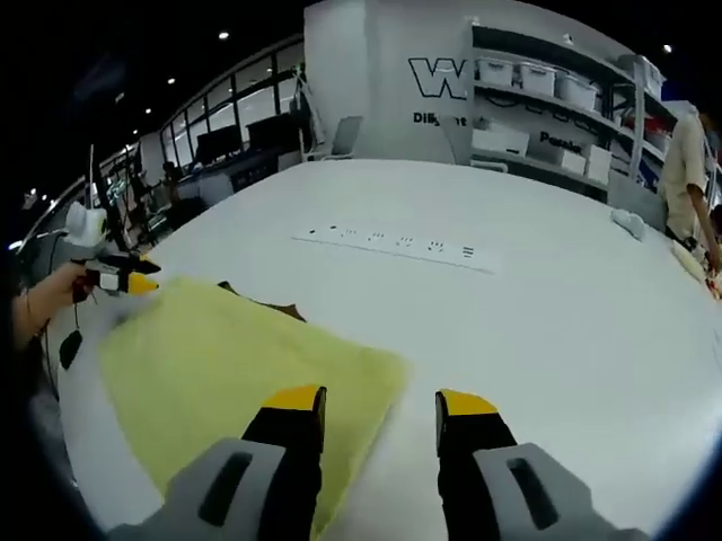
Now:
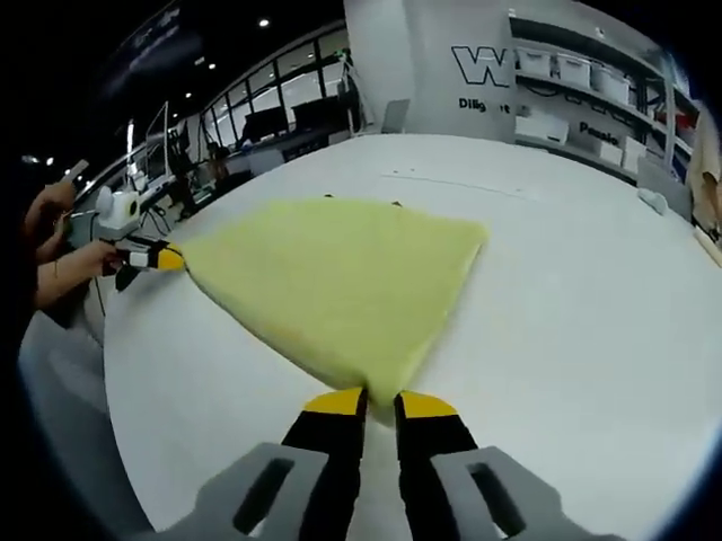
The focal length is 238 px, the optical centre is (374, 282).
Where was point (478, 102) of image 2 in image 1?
[434, 115]
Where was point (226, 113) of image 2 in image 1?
[184, 130]
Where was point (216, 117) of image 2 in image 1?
[174, 134]
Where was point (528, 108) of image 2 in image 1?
[486, 120]
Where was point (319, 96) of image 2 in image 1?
[274, 113]
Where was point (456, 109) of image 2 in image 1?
[410, 124]
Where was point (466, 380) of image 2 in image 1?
out of view
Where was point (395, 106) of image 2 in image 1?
[347, 124]
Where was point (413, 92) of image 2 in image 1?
[367, 108]
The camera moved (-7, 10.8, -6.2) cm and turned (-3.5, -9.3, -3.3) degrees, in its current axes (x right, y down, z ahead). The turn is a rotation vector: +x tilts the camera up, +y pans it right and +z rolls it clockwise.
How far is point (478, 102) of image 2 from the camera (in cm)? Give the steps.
In image 1: (434, 115)
Lens distortion: too large to triangulate
Depth by eye ≈ 167.7 cm
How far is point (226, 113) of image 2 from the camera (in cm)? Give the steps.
In image 1: (184, 130)
Lens distortion: too large to triangulate
Depth by eye ≈ 354.1 cm
